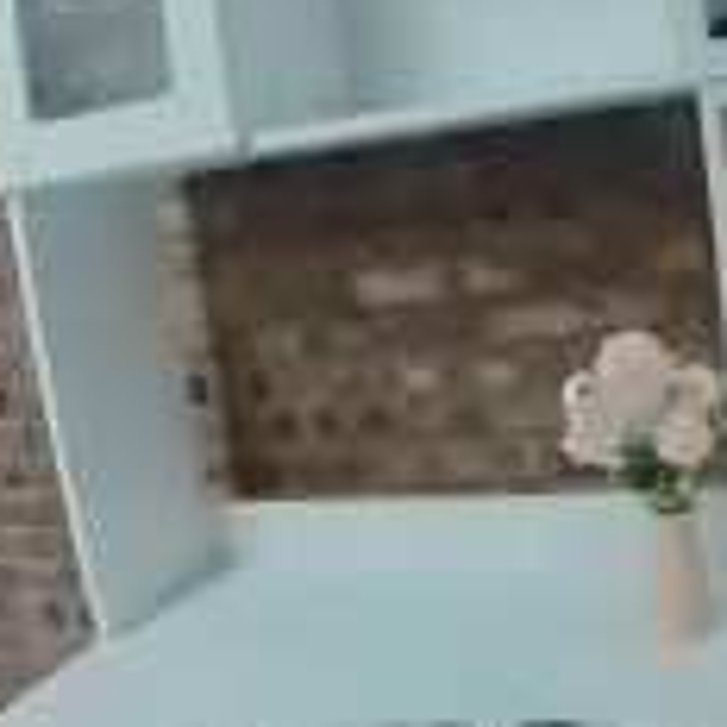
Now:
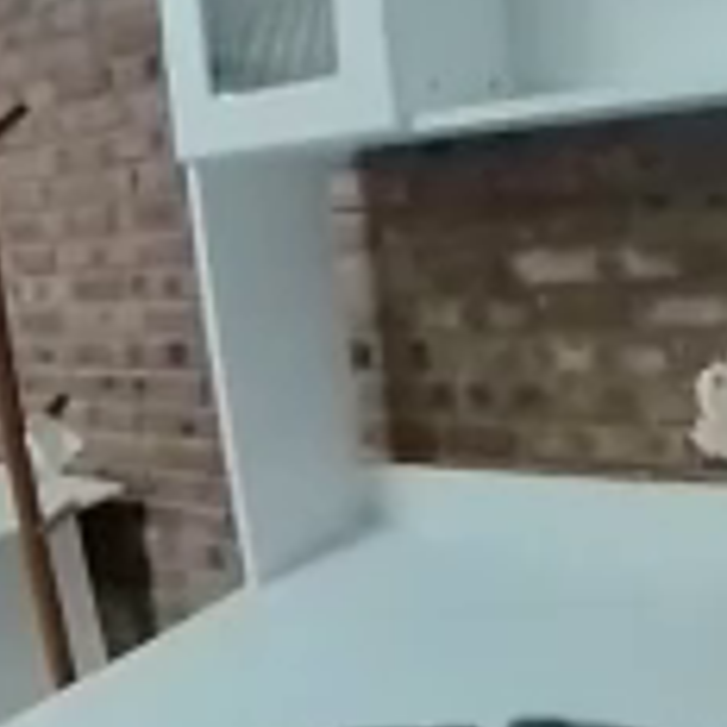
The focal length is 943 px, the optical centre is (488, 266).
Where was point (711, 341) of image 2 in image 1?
[564, 350]
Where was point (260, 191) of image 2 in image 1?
[87, 220]
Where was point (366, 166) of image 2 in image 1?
[195, 190]
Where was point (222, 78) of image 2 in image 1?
[42, 103]
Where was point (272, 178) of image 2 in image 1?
[100, 207]
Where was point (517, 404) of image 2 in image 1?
[364, 428]
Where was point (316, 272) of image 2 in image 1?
[149, 304]
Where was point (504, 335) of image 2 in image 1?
[346, 358]
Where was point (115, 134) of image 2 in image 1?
out of view
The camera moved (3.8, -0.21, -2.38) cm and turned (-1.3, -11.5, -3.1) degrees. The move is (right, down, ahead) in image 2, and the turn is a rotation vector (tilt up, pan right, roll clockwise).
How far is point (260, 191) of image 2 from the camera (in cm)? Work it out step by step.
Same point in image 1: (87, 220)
Lens distortion: too large to triangulate
Estimated depth ≈ 111.8 cm
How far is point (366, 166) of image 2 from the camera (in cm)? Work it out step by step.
Same point in image 1: (195, 190)
Lens distortion: too large to triangulate
Estimated depth ≈ 129.7 cm
